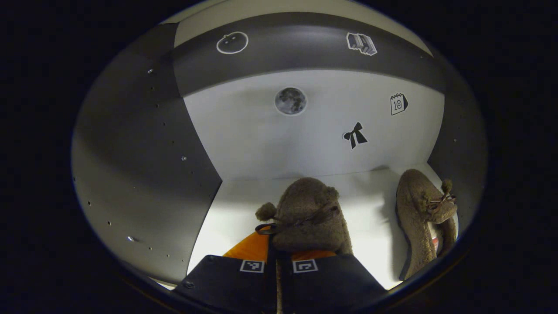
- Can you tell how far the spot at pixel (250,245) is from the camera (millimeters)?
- 92 mm
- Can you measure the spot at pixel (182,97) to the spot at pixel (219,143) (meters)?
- 0.106 m
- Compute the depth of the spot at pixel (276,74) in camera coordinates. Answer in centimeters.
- 13.5 cm
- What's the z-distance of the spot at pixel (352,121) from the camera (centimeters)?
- 16.9 cm
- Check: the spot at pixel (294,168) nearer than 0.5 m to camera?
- Yes
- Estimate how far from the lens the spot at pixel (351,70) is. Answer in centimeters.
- 12.2 cm
